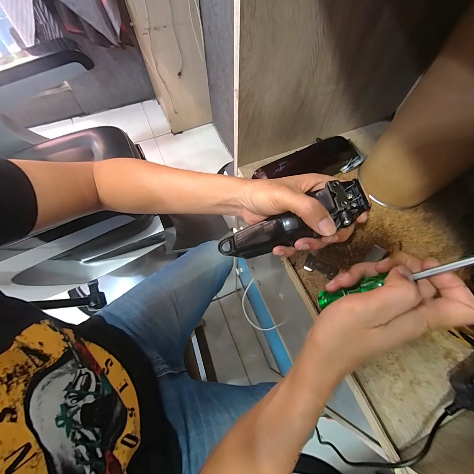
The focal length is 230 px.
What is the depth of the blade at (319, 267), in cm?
29.8
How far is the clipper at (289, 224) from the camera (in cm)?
26.7
